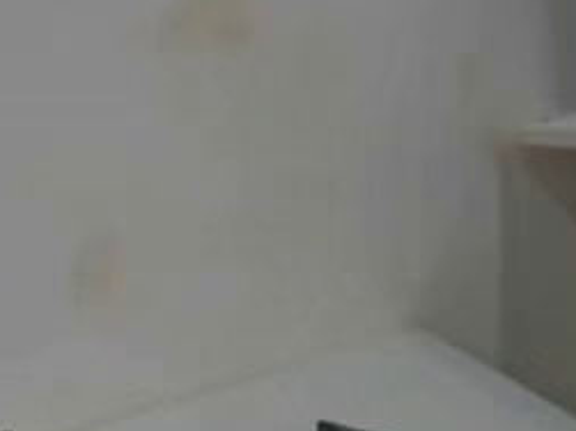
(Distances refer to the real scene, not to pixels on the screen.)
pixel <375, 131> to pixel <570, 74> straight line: 193 millimetres
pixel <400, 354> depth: 675 millimetres
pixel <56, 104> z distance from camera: 610 millimetres
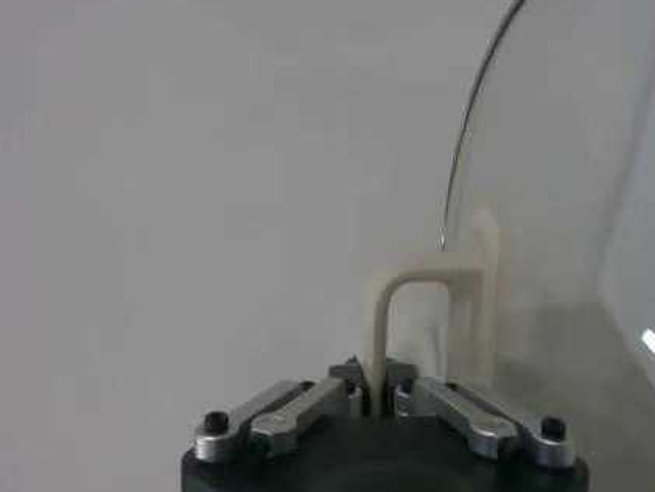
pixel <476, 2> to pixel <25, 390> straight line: 753 millimetres
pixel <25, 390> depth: 734 millimetres
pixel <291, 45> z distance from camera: 488 millimetres
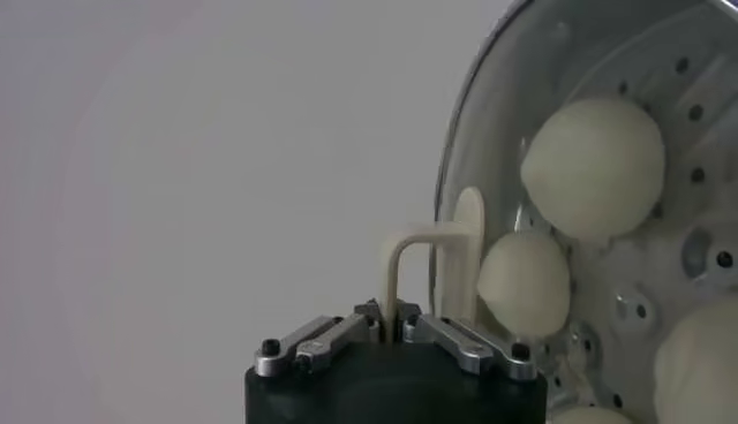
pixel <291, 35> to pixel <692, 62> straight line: 375 millimetres
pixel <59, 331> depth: 461 millimetres
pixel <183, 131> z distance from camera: 435 millimetres
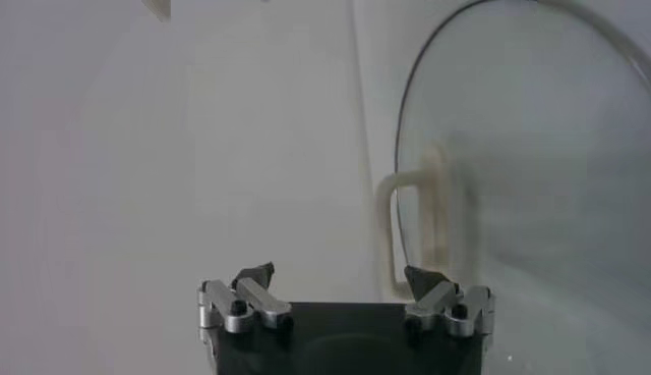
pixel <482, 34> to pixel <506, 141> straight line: 63 millimetres
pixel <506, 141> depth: 183 millimetres
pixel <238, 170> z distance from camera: 461 millimetres
